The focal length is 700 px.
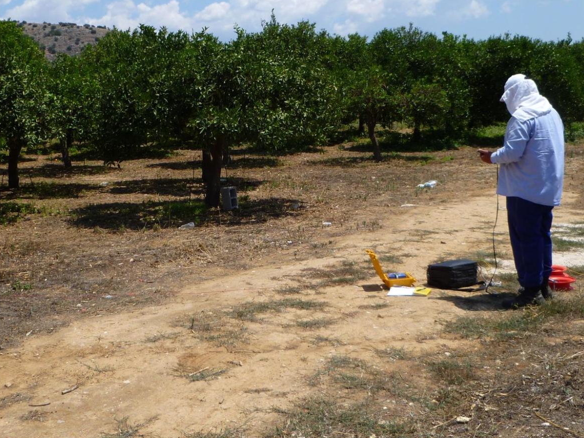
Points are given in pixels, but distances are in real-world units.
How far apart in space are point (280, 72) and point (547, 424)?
10.3m

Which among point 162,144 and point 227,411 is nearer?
point 227,411

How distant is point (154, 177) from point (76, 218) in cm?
702

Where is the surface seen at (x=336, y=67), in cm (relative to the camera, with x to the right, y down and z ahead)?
(171, -579, 2639)

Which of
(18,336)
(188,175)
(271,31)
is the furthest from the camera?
(271,31)

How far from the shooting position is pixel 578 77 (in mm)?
29490

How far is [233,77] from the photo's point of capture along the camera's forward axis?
43.2ft

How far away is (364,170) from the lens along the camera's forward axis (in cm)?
2119

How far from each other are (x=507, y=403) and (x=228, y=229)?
8.14 m

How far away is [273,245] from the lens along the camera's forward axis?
11.0m

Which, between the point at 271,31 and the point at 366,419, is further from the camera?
the point at 271,31

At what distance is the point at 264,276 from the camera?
28.8 feet

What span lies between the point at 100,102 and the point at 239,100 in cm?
329

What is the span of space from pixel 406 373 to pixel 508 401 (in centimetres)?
81

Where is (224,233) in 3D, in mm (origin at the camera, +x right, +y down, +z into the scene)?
(-1176, 252, 12100)

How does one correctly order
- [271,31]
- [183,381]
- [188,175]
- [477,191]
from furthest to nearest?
[271,31] → [188,175] → [477,191] → [183,381]

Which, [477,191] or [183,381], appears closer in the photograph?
[183,381]

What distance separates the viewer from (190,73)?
13128mm

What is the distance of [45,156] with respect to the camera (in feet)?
93.7

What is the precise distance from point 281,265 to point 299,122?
510 cm

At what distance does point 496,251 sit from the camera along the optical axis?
9862 millimetres

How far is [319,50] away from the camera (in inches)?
1115

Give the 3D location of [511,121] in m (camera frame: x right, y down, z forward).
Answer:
(2.08, -0.93, 6.70)
